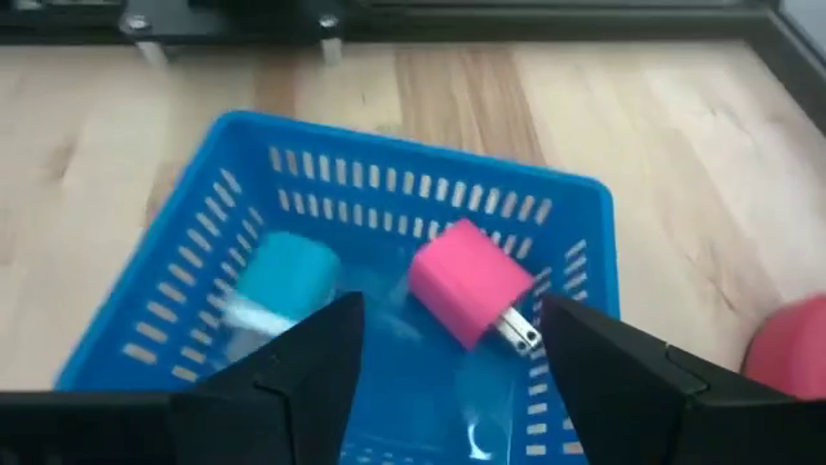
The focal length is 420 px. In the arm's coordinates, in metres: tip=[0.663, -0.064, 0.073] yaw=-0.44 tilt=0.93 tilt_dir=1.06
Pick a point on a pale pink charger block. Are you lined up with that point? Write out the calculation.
Pale pink charger block: pixel (469, 282)
Going straight down, the gripper lands at: (425, 374)
Error right in the image ≈ 0.013 m
Error up in the image ≈ 0.026 m
Image right, in the arm's axes = (cos(yaw), sin(yaw)) = (cos(-0.44), sin(-0.44)) = (0.905, -0.426)
Image up, in the arm's axes = (-sin(yaw), cos(yaw)) = (0.426, 0.905)
Move = error right × image right + error up × image up = 0.013 × (0.905, -0.426) + 0.026 × (0.426, 0.905) = (0.023, 0.018) m
New position = tip + move = (0.663, -0.064) + (0.023, 0.018) = (0.686, -0.046) m
Distance to move = √(0.023² + 0.018²) = 0.029 m
Lined up (within 0.02 m)? 0.029 ≥ 0.02, so no
